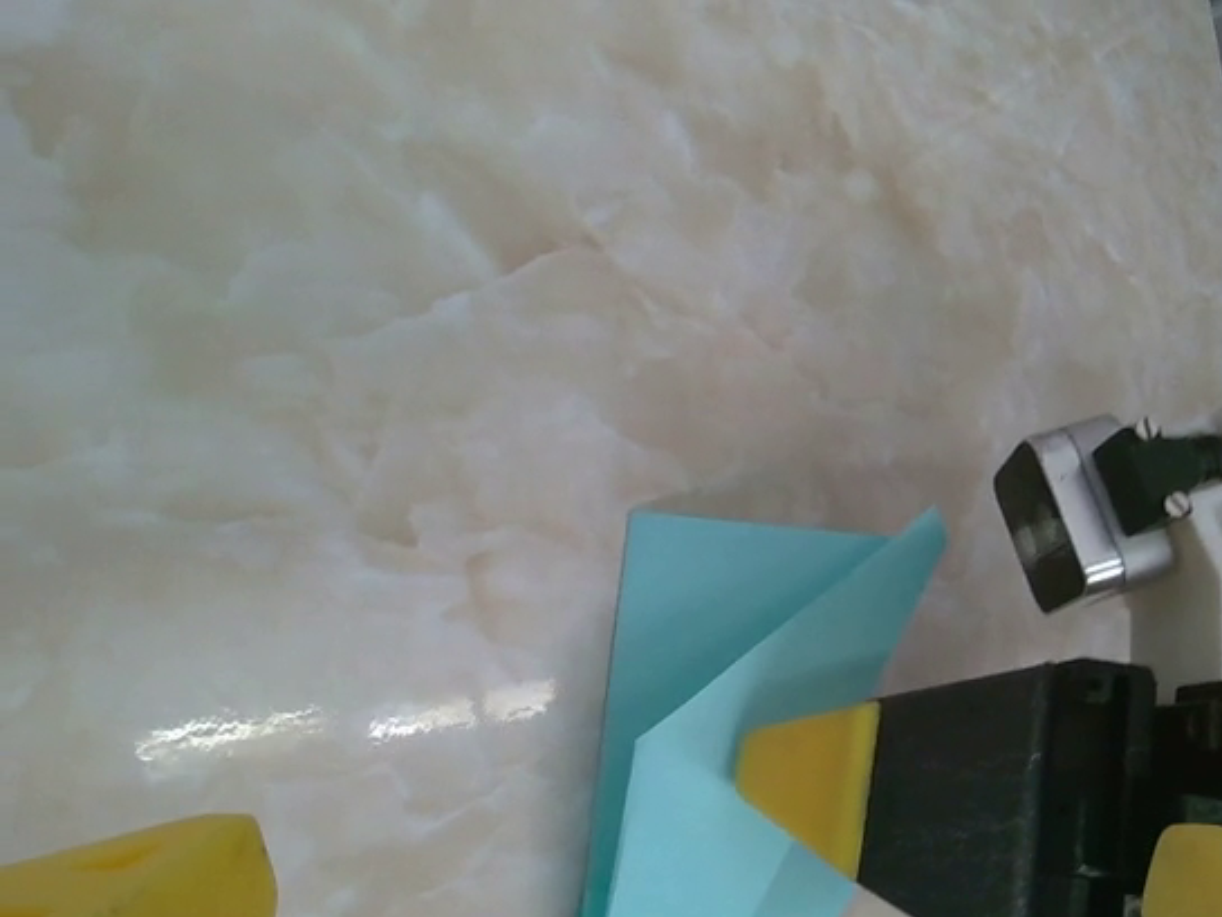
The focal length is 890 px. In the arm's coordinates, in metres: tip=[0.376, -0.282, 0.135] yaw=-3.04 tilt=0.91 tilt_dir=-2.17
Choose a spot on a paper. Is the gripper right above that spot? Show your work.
Paper: pixel (718, 626)
Spot straight below the gripper: (347, 791)
Gap right in the picture ≈ 0.096 m
Gap up in the picture ≈ 0.041 m
Picture right, in the arm's axes = (cos(yaw), sin(yaw)) = (cos(-3.04), sin(-3.04)) = (-0.995, -0.101)
Picture up, in the arm's axes = (-sin(yaw), cos(yaw)) = (0.101, -0.995)
Move = gap right * picture right + gap up * picture up = 0.096 * (-0.995, -0.101) + 0.041 * (0.101, -0.995) = (-0.091, -0.050) m
New position = tip + move = (0.376, -0.282) + (-0.091, -0.050) = (0.285, -0.332) m
Distance to move = sqrt((-0.091)^2 + (-0.050)^2) = 0.104 m
Lined up (within 0.02 m)? 0.104 >= 0.02, so no
